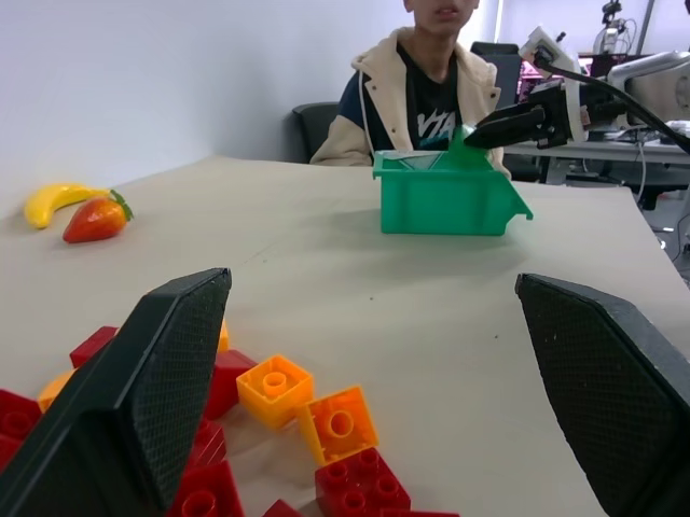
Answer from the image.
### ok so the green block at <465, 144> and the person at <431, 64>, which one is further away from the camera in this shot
The person.

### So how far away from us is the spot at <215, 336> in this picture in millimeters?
About 91 millimetres.

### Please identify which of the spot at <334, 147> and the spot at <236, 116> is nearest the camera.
The spot at <236, 116>.

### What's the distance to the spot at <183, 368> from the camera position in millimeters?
About 73 millimetres.

